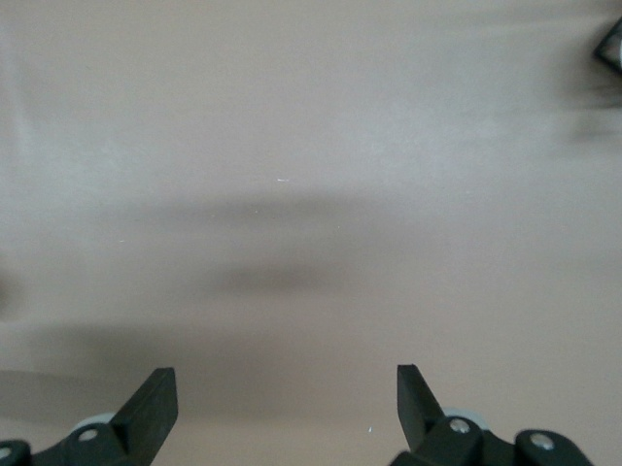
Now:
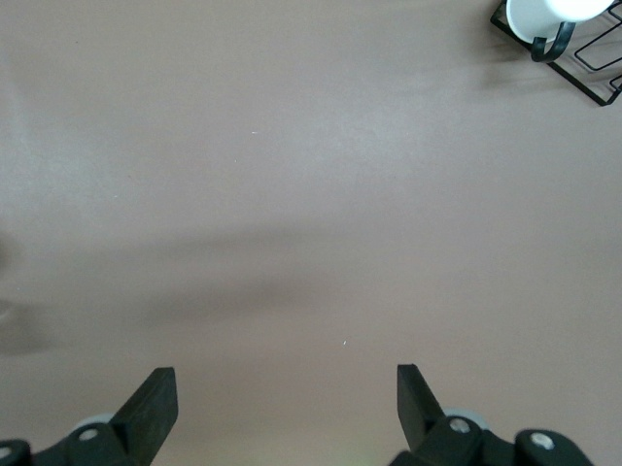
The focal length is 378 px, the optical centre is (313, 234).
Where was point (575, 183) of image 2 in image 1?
out of view
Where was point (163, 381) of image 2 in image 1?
on the gripper
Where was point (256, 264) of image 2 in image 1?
[273, 328]
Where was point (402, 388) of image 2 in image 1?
on the gripper
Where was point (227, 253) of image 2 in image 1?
[242, 313]
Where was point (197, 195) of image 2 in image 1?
[212, 245]
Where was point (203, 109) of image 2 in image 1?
[224, 147]
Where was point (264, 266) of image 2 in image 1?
[283, 331]
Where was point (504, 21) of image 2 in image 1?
[611, 57]
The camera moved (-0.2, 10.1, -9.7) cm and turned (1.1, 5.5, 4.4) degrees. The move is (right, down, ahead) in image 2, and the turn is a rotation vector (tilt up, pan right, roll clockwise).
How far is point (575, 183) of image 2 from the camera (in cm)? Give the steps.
In image 1: out of view, so can't triangulate
Depth ≈ 60.3 cm
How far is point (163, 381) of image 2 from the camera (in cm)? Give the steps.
In image 1: it moves with the camera, so can't triangulate
Depth ≈ 13.6 cm
